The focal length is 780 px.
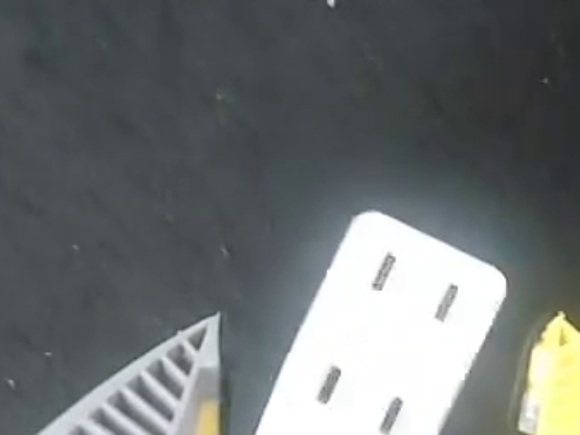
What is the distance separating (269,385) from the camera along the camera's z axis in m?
0.157

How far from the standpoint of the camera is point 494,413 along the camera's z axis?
15.2cm

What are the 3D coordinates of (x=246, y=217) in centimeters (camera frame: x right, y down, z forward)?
(-0.9, 0.0, 16.3)

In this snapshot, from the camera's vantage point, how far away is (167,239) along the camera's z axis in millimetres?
164

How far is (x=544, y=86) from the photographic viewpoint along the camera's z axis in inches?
6.24

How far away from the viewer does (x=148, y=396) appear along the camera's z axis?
4.24 inches

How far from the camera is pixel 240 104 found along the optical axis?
6.52 inches

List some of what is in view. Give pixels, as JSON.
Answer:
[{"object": "outlet block", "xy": [370, 380]}]

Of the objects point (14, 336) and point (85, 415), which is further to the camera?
point (14, 336)

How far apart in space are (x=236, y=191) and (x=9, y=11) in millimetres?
65

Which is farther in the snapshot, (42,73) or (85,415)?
(42,73)

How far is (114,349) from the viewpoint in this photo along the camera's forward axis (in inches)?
6.39

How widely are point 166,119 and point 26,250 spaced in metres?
0.040

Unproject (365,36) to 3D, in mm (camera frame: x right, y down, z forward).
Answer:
(16, -38, 164)

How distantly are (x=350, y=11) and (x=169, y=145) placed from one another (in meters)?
0.047

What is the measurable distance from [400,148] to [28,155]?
0.079 metres

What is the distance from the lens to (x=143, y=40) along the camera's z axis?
170mm

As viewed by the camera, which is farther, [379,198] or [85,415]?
[379,198]
